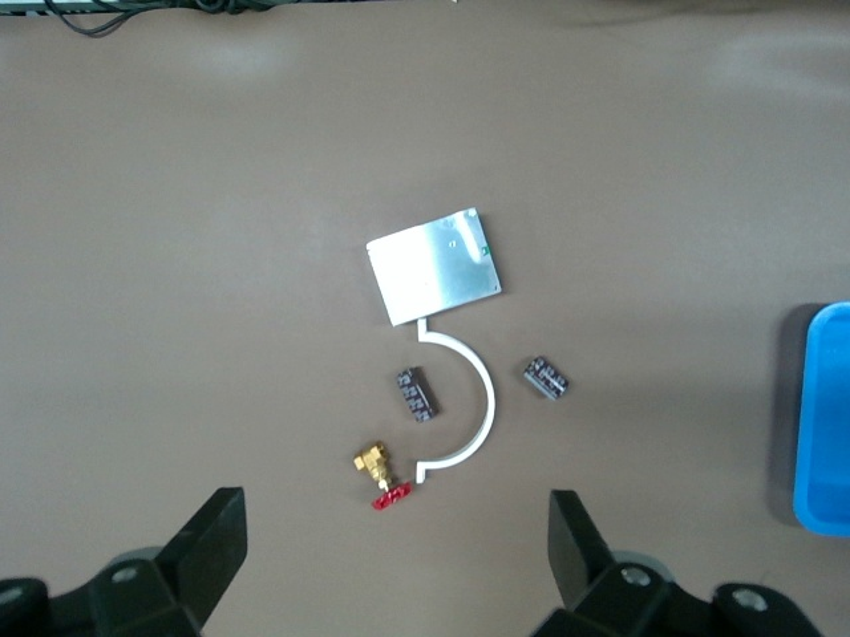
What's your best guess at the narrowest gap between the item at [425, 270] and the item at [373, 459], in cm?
About 15.0 centimetres.
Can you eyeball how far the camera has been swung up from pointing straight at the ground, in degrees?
About 7 deg.
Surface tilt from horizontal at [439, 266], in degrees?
About 1 deg.
